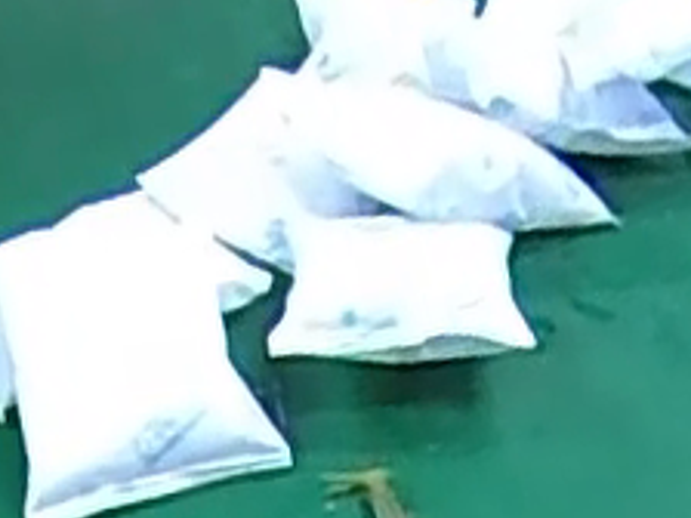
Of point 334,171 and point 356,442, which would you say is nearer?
point 356,442

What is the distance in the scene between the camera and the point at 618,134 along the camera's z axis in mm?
1020

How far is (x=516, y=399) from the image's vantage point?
863 millimetres

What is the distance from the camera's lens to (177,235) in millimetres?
1002

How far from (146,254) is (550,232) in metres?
0.223

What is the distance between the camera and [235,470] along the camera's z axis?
2.758 feet

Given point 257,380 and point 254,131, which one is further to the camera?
point 254,131

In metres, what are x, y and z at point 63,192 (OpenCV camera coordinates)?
(-0.240, -0.056, 1.518)

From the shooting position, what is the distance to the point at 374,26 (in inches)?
44.71

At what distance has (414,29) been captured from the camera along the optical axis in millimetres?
1143

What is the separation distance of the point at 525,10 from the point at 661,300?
282mm

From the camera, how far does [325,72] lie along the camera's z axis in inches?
43.42

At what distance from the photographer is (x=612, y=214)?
99.8cm

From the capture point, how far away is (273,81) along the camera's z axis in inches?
42.25

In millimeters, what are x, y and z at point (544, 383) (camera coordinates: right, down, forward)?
(95, 60, 869)

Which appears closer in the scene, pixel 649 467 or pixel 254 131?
pixel 649 467

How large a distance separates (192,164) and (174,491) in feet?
0.767

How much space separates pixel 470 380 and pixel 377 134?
0.234 m

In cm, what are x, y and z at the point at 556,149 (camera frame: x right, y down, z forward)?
(11.8, -6.1, 101.4)

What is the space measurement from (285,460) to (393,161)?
25.8 centimetres

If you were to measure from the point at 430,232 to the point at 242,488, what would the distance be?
19.3cm
